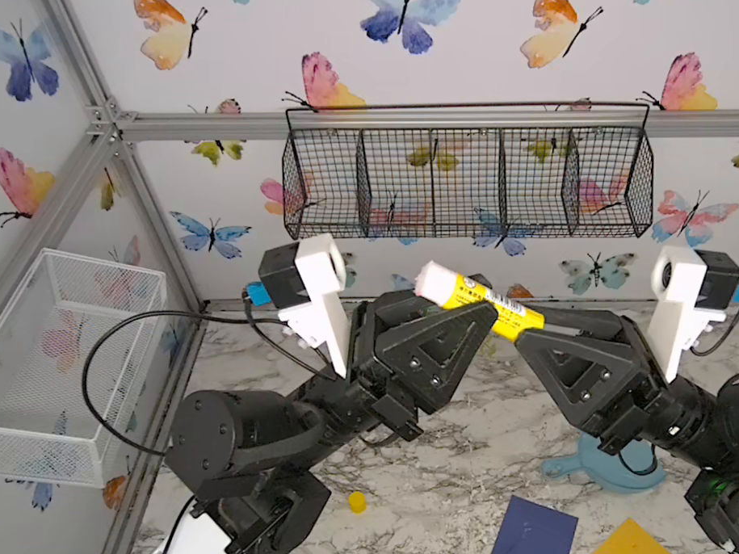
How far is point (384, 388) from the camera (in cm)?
39.9
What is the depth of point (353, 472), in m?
0.997
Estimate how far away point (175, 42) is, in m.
0.878
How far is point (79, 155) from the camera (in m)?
0.893
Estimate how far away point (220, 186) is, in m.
1.058
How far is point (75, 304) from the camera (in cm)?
82.0
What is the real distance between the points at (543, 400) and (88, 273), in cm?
72.3
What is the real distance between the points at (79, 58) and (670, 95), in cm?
87.1
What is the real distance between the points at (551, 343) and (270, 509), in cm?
24.2
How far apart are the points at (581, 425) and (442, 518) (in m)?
0.561
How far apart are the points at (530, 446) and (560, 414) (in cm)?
8.9
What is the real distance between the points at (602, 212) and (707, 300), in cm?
77.3
